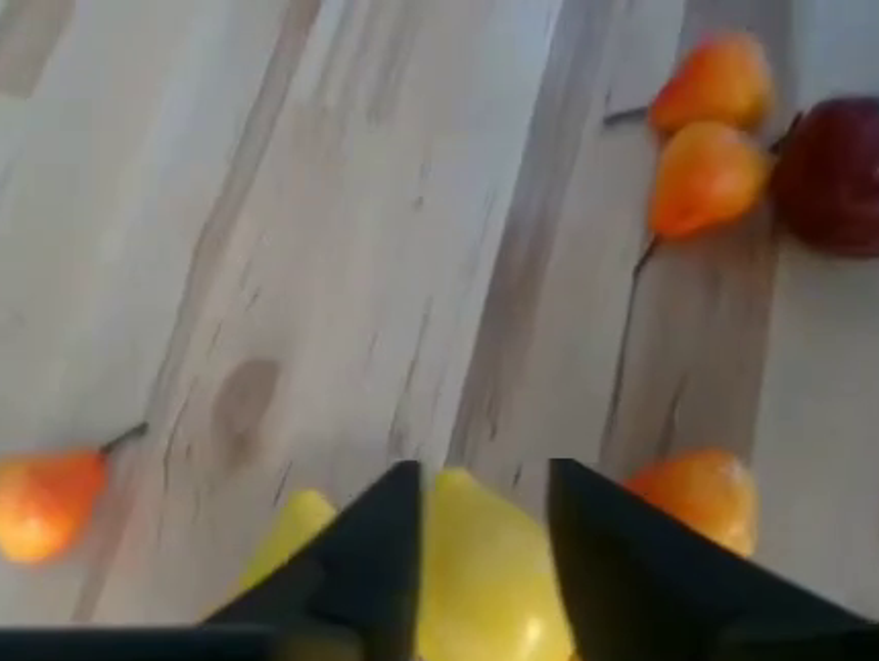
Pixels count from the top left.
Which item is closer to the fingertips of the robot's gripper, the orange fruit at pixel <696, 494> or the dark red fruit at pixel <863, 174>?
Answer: the orange fruit
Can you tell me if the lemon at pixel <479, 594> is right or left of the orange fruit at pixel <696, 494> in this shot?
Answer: left
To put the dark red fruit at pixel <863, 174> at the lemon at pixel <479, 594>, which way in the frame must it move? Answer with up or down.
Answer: down
